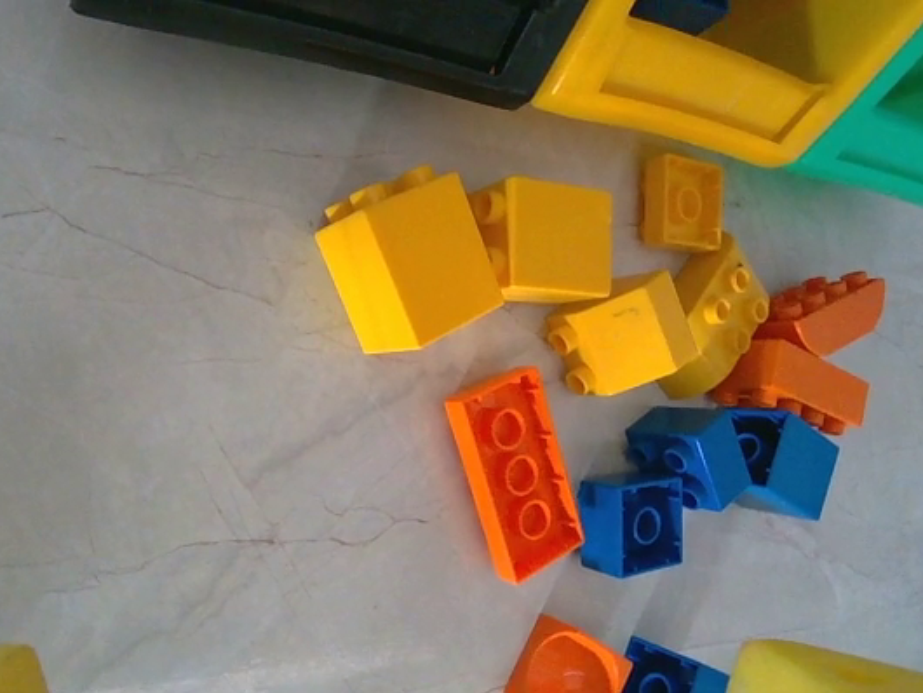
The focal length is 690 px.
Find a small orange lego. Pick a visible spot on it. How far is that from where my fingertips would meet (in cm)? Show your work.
Where the fingertips would meet: at (385, 678), depth ≈ 9.3 cm
Small orange lego: at (779, 375), depth ≈ 25.1 cm
Ahead = object depth - fingertip depth = 25.1 - 9.3 = 15.8 cm
Right of the fingertips ≈ 14.7 cm
Down from the fingertips ≈ -5.2 cm
Total distance = √(ahead² + right² + down²) = √(15.8² + 14.7² + (-5.2)²) = 22.2 cm
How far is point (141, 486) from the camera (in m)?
0.177
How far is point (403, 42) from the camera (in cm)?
17.1
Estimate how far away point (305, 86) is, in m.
0.193
